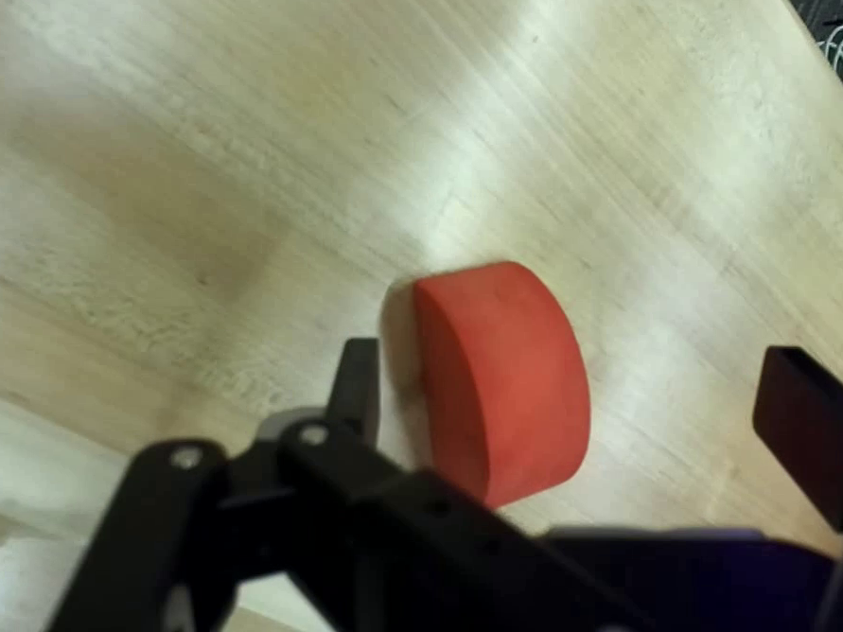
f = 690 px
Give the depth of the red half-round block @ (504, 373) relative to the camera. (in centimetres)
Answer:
19.9
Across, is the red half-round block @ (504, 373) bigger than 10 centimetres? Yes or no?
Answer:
No.
